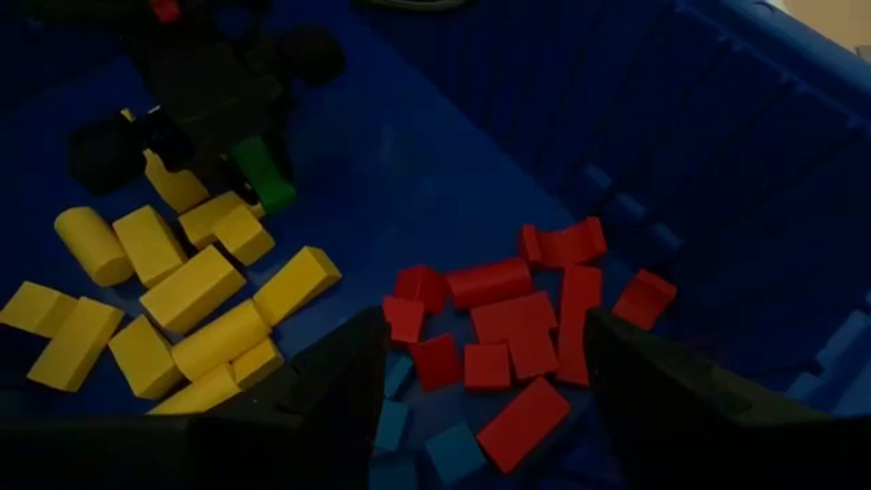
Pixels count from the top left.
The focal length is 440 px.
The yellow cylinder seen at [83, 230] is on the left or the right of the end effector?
left
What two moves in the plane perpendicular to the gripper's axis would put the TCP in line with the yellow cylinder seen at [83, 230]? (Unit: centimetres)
left: 27.9cm, then down: 4.9cm
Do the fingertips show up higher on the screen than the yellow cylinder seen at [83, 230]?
no
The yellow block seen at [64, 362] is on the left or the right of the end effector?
left
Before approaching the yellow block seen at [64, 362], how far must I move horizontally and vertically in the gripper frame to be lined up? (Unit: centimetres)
left: 27.1cm, then down: 12.6cm
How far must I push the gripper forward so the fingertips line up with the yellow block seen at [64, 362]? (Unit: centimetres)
15.9cm
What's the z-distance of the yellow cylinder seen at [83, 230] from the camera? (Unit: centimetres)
32.9cm
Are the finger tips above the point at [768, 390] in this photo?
yes
